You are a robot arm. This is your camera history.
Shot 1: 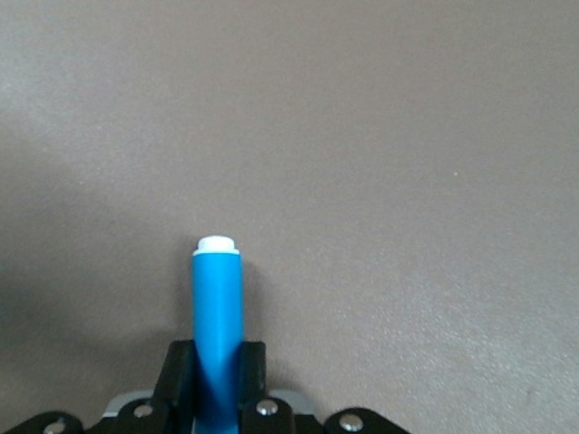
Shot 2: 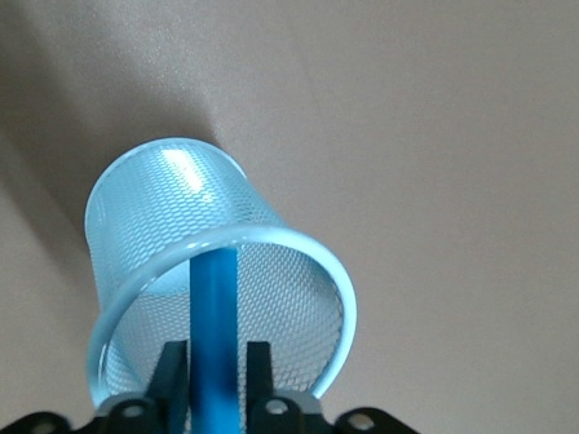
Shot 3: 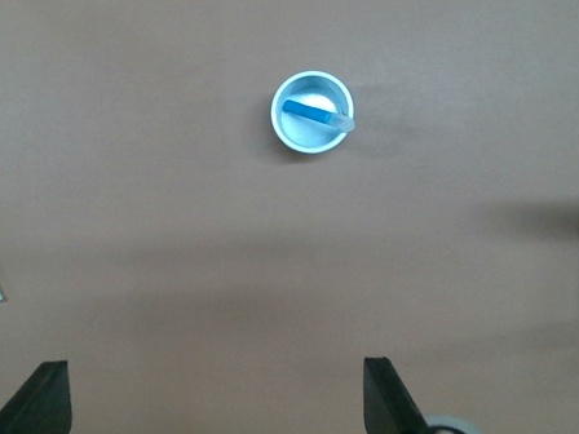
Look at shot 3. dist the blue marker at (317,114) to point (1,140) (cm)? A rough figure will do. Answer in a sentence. The distance separating the blue marker at (317,114) and point (1,140) is roughly 45 centimetres.
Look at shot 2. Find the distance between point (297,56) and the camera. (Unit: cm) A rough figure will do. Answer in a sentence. The z-distance from the camera to point (297,56) is 23 centimetres.
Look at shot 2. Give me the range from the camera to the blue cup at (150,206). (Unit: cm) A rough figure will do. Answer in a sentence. The range from the camera to the blue cup at (150,206) is 16 centimetres.
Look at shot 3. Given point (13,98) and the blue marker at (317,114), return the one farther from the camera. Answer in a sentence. Comparing the blue marker at (317,114) and point (13,98), the more distant object is point (13,98).
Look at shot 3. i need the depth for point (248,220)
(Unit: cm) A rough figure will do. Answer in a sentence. Measured from the camera, point (248,220) is 67 centimetres away.
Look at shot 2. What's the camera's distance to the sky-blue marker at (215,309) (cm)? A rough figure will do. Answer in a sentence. Seen from the camera, the sky-blue marker at (215,309) lies at a depth of 15 centimetres.
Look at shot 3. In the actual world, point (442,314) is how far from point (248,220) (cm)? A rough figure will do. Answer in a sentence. A straight line from point (442,314) to point (248,220) would be 28 centimetres long.
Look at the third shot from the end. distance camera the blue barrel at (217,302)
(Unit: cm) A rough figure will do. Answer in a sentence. Seen from the camera, the blue barrel at (217,302) lies at a depth of 15 centimetres.
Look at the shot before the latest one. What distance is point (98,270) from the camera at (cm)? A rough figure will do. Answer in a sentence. Relative to the camera, point (98,270) sits at a depth of 17 centimetres.
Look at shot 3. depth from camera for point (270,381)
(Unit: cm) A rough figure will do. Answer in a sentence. The picture puts point (270,381) at a depth of 70 centimetres.
